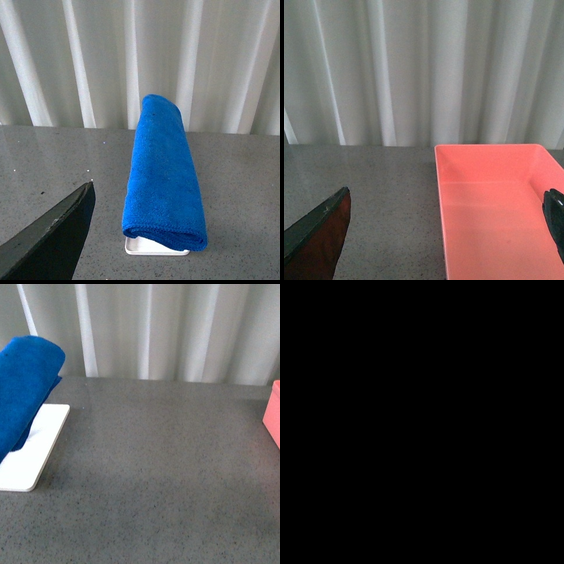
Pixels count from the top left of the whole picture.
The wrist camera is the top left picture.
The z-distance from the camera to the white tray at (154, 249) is 37.6 cm.
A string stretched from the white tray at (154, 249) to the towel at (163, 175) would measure 13.6 cm.
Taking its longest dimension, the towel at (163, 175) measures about 30.7 cm.
